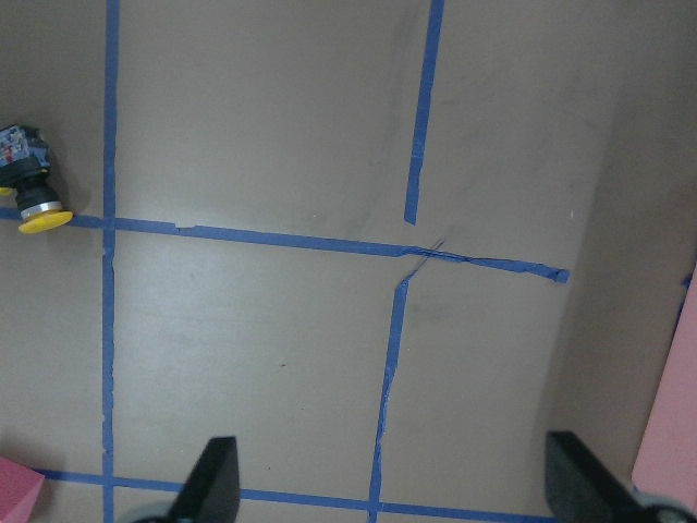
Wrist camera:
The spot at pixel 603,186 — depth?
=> 397 mm
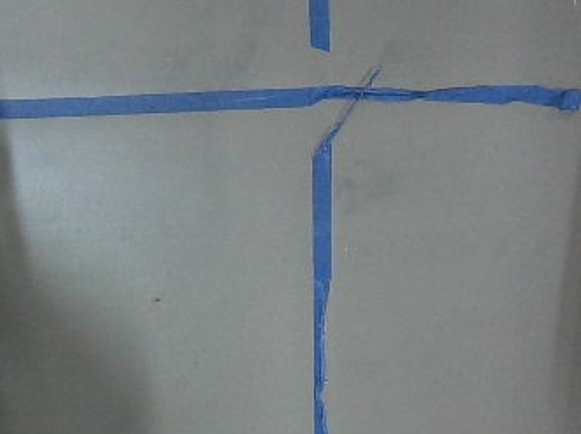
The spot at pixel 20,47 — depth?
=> 403 mm
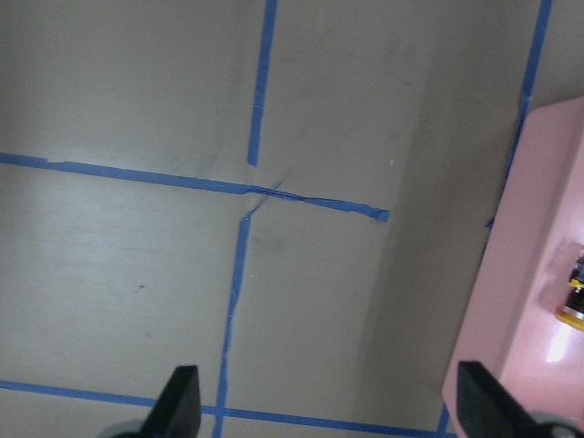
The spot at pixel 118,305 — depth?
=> 419 mm
